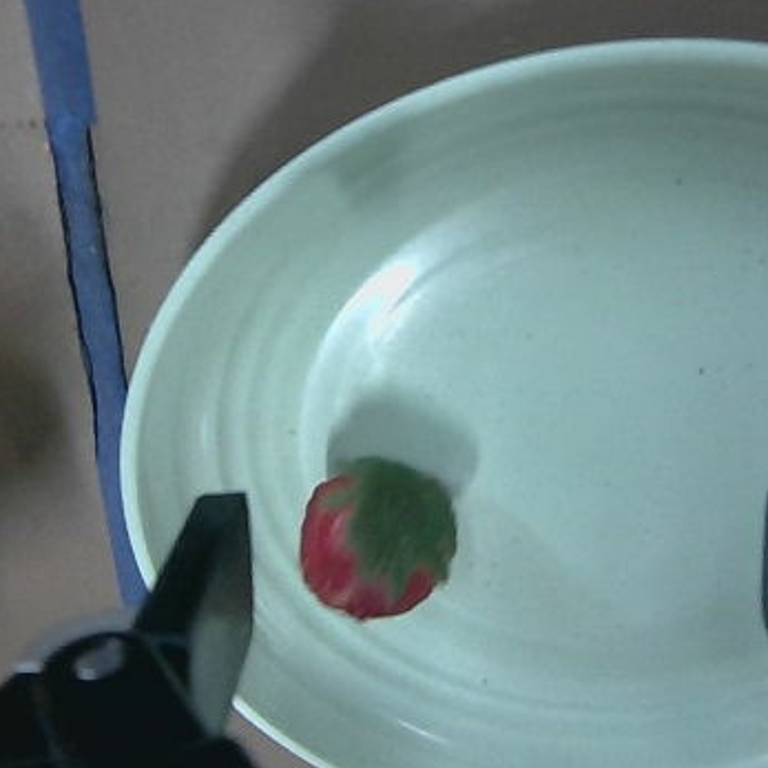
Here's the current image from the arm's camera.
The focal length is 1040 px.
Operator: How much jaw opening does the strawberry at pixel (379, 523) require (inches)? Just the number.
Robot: 1.3
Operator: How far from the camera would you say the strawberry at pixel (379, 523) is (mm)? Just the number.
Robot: 209
